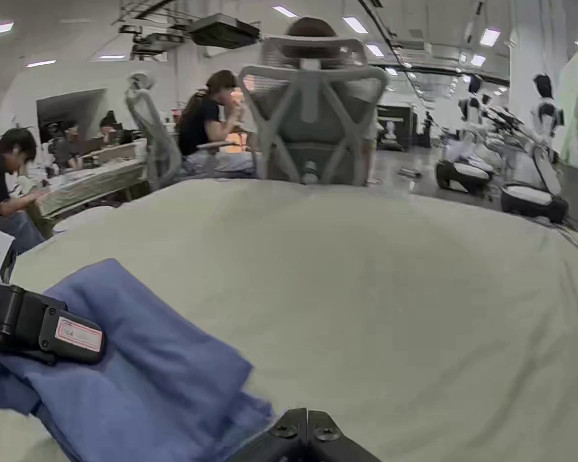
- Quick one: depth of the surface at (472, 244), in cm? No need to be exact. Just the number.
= 54
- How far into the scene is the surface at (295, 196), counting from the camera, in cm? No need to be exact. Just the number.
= 92
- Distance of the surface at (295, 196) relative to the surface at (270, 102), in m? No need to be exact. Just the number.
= 0.37
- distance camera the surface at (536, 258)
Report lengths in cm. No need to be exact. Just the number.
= 47
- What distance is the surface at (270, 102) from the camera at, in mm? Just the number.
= 978
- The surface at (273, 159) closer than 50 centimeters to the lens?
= No.
